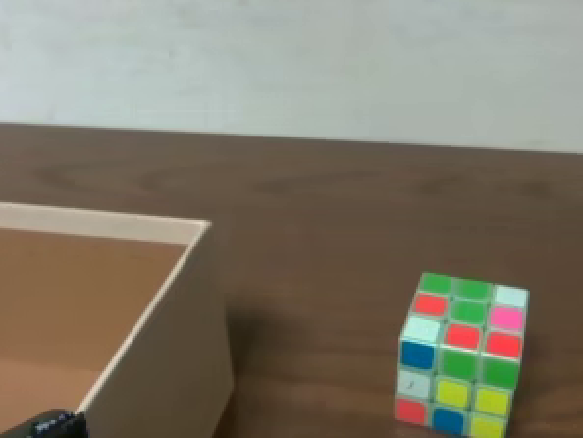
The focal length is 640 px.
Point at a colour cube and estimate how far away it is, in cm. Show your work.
Location: (460, 344)
Edge pixels: (445, 432), (473, 281)
Apparent size = √((473 - 445)² + (432 - 281)²) = 154 px
Physical size ≈ 7.5 cm
Distance = focal length × physical size / apparent size = 640 × 7.5 / 154 = 31.2 cm
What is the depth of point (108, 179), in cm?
54.5
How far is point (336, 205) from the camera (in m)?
0.516
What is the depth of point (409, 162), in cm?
58.8
